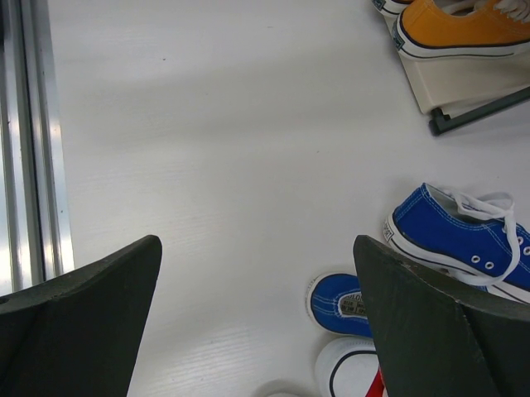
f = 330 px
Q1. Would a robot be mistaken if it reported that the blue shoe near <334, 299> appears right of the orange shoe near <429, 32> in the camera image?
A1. Yes.

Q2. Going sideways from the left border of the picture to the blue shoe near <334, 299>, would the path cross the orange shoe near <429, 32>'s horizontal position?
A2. No.

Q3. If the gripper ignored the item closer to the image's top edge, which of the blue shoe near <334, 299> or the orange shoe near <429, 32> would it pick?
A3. The blue shoe.

